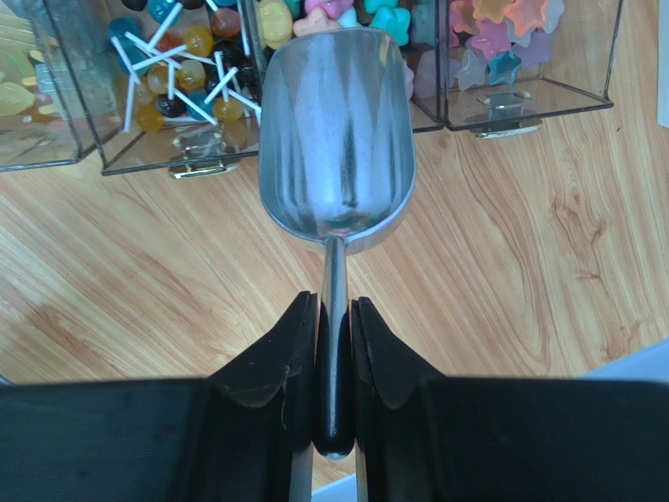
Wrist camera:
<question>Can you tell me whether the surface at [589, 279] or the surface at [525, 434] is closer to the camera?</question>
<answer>The surface at [525, 434]</answer>
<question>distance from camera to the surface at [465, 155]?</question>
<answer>About 28.6 cm</answer>
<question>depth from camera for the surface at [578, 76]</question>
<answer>About 26.5 cm</answer>
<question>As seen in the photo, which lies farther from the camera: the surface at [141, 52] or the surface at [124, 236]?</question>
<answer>The surface at [124, 236]</answer>
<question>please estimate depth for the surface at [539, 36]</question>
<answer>About 24.1 cm</answer>
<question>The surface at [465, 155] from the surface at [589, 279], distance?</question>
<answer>About 15.2 cm</answer>
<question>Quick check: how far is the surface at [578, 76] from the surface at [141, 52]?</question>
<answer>About 24.7 cm</answer>
